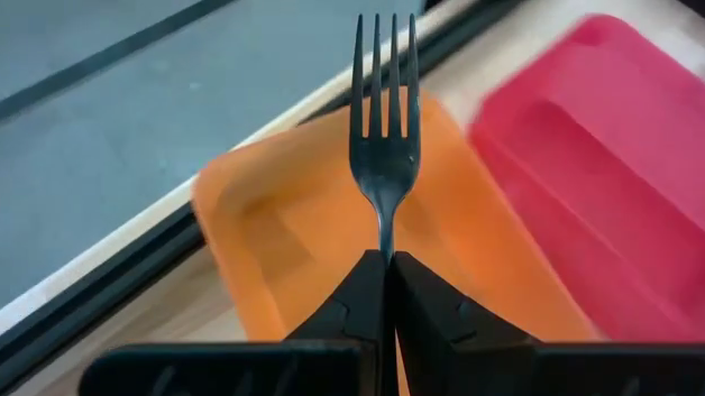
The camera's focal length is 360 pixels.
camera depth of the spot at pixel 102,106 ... 117.6cm
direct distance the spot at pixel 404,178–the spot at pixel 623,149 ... 22.7cm
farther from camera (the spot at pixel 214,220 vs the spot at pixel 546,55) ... the spot at pixel 546,55
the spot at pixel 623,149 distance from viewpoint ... 25.0cm
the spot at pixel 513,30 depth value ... 29.0cm
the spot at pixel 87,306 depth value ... 18.1cm
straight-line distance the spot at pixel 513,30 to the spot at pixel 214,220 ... 27.0cm
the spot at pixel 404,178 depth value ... 10.6cm
